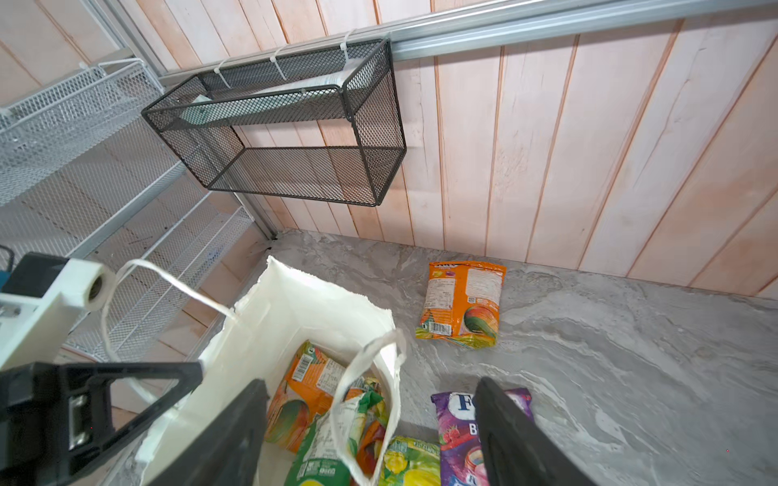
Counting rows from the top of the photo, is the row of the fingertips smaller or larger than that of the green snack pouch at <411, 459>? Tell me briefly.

The row number is smaller for the fingertips.

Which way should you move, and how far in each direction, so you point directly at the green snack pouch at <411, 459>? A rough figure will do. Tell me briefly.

Adjust 0.05 meters right and 0.30 meters down.

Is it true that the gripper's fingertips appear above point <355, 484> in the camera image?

Yep.

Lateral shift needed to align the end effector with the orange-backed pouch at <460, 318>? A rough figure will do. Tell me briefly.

0.14 meters right, more or less.

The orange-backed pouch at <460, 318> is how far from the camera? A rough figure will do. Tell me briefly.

It's 0.44 meters away.

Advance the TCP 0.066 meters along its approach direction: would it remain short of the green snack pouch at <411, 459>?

yep

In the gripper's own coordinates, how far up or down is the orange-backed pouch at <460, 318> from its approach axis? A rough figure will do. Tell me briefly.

You'd move 0.22 meters down.

